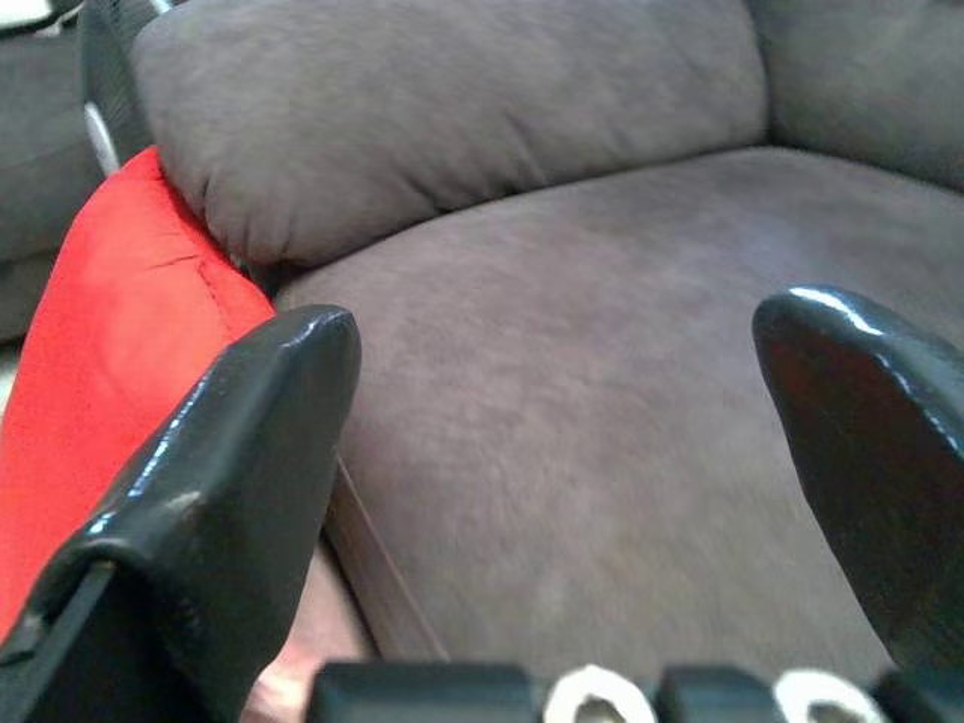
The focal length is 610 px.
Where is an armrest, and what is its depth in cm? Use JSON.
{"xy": [865, 387], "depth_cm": 7.4}
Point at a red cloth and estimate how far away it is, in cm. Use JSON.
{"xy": [145, 302], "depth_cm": 35.6}
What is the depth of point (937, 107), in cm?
50.7
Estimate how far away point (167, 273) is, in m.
0.38
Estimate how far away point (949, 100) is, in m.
0.50
